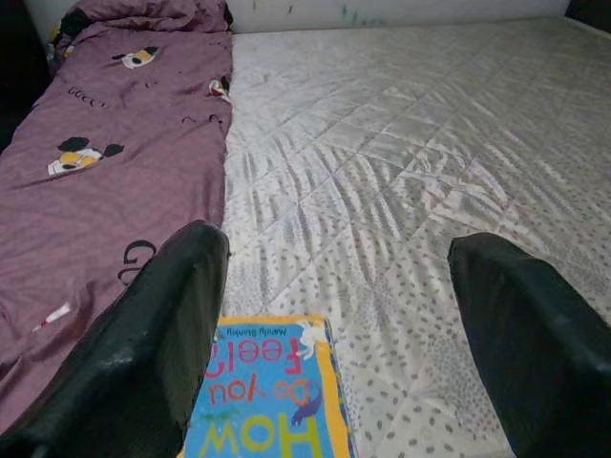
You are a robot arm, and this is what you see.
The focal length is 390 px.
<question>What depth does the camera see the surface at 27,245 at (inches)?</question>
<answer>It's about 21in away.</answer>
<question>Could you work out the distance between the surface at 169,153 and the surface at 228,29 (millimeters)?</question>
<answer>Around 696mm, point to point.</answer>
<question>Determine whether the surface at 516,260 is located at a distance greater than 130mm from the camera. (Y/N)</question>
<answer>N</answer>
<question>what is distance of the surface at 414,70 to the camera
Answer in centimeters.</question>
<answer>Roughly 108cm.</answer>
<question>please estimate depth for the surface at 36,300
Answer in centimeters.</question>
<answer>Roughly 47cm from the viewpoint.</answer>
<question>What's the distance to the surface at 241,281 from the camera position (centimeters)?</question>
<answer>That's 52cm.</answer>
